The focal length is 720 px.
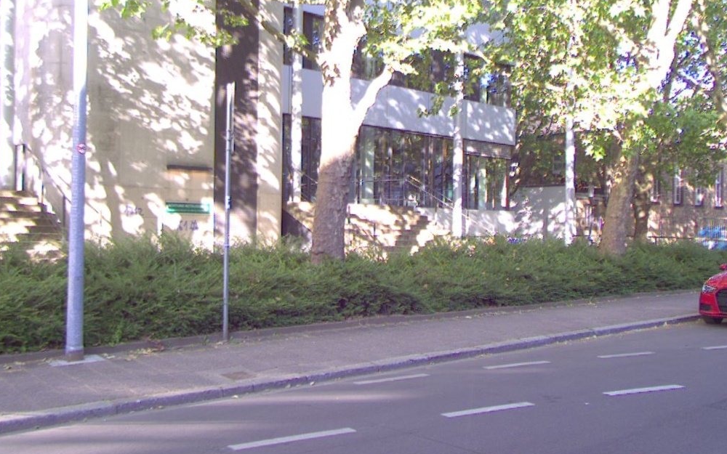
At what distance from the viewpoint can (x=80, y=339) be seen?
308 inches

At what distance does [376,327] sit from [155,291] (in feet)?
10.7

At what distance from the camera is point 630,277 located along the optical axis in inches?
654

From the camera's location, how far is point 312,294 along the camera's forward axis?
10.6 meters

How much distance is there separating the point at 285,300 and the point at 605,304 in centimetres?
745

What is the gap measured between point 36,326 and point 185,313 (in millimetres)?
1794

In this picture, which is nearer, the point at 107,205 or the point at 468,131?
the point at 107,205

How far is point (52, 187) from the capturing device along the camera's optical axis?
1620cm

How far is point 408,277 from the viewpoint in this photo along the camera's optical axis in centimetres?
1236

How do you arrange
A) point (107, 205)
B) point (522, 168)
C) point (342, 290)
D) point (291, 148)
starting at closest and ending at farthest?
point (342, 290) < point (107, 205) < point (291, 148) < point (522, 168)

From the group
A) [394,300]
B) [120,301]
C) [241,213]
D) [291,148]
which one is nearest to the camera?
[120,301]

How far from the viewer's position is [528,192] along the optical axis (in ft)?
137

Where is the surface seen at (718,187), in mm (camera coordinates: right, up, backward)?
(27367, 2914, -57351)

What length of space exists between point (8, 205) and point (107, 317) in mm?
7926

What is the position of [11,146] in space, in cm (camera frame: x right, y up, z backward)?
(-795, 175, -1590)

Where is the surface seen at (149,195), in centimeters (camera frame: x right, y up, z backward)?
(-518, 73, -1716)

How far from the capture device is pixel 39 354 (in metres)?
7.73

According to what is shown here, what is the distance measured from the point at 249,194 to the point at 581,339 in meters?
10.6

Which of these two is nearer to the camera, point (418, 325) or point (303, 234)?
point (418, 325)

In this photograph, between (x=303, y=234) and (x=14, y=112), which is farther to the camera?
(x=14, y=112)

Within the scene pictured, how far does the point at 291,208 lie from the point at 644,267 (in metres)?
9.52

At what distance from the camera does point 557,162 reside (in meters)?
40.1

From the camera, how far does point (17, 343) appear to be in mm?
7739
